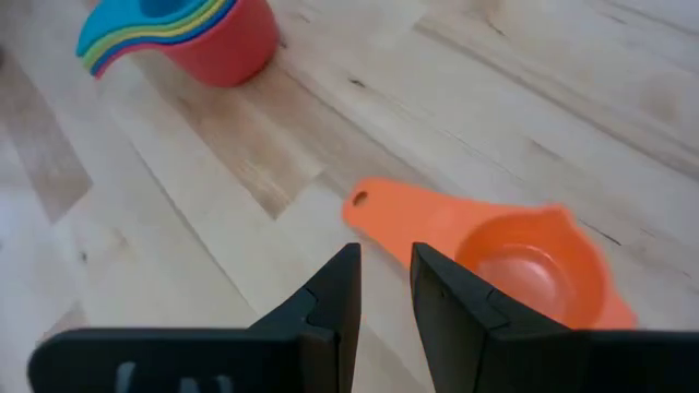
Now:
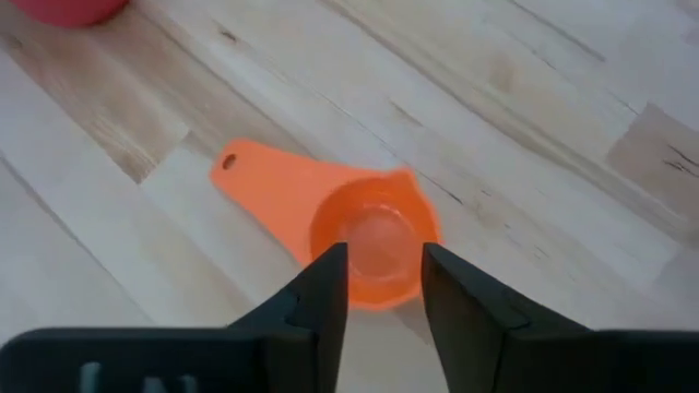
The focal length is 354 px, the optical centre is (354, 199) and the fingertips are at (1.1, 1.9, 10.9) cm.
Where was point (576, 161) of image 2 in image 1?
out of view
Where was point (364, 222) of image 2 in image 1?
[507, 262]
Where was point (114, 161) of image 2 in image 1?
[255, 199]
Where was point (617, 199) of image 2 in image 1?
out of view
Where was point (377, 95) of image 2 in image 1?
[510, 131]
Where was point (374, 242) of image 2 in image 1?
[516, 283]
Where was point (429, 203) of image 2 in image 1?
[591, 243]
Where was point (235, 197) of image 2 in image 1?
[368, 232]
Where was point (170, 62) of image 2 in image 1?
[306, 111]
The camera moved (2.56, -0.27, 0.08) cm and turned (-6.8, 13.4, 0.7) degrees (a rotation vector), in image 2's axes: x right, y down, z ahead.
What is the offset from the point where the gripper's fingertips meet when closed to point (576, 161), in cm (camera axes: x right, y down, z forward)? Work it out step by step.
In image 1: out of view, so can't triangulate
Depth by eye ≈ 18.8 cm
Right of the camera = (x - centre x) * depth / focal length = (576 - 354) * 18.8 / 354 = 11.8 cm
Down from the camera = (y - centre y) * depth / focal length = (161 - 199) * 18.8 / 354 = -2.0 cm
From the fingertips = (right, down, depth) - fingertips = (11.8, -2.0, 18.8) - (1.1, 1.9, 10.9) = (10.7, -3.9, 7.9) cm
Between the fingers? no
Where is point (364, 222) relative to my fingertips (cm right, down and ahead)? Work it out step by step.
In image 1: (507, 262)
Lens distortion: small
Without the rotation = (507, 262) rotated by (6.8, -13.4, -0.7) degrees = (415, 215)
Parallax in x = 415 - 364 = 51 px
Pixels from centre = 415 - 354 = 61 px
Depth = (focal length * move right - pixels from centre * move ahead) / parallax = (354 * 2.56 - 61 * 0.08) / 51 = (906.24 - 4.88) / 51 = 901.36 / 51 = 17.7 cm
Right of the camera = (x - centre x) * depth / focal length = (364 - 354) * 17.7 / 354 = 0.5 cm
Down from the camera = (y - centre y) * depth / focal length = (222 - 199) * 17.7 / 354 = 1.1 cm
From the fingertips = (right, down, depth) - fingertips = (0.5, 1.1, 17.7) - (1.1, 1.9, 10.9) = (-0.6, -0.8, 6.8) cm
Between the fingers? no
